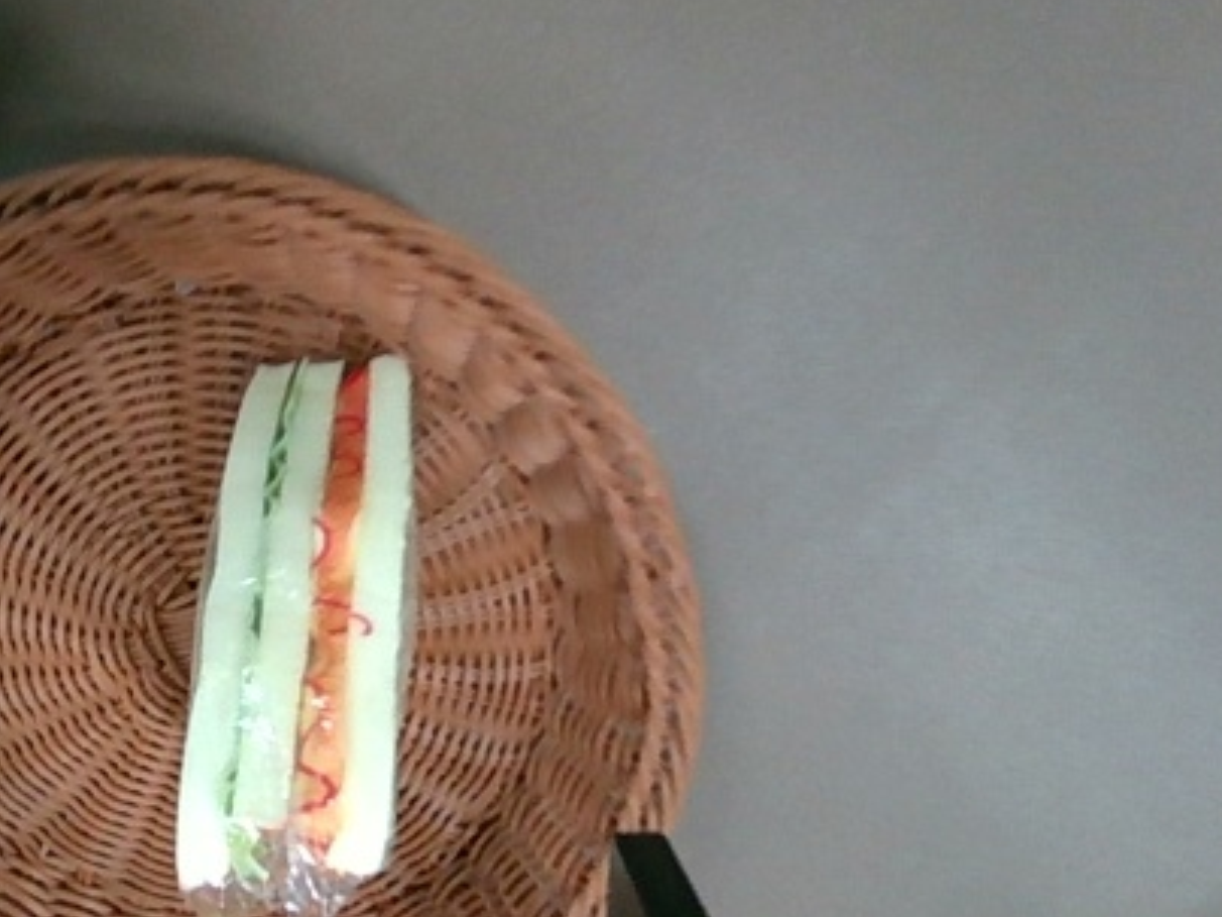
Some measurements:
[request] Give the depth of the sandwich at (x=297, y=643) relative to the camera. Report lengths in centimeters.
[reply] Maybe 28.8 centimeters.
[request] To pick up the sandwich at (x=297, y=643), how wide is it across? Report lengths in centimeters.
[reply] roughly 5.3 centimeters
